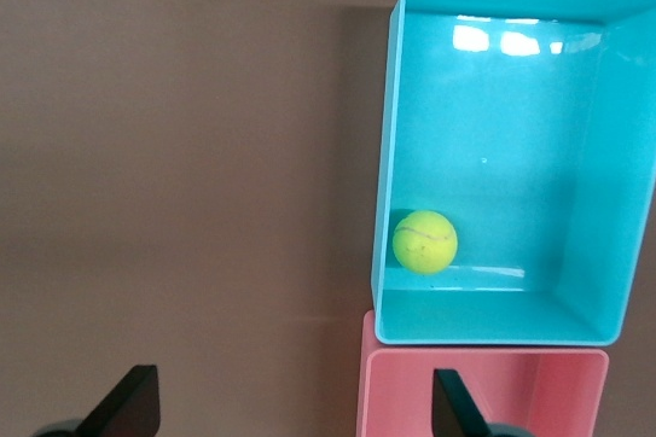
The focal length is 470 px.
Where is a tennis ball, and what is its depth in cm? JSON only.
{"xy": [425, 240], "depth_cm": 45.6}
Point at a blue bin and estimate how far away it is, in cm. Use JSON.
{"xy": [533, 87], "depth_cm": 47.9}
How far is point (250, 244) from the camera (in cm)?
50.5
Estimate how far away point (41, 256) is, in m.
0.495
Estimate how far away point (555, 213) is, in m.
0.518
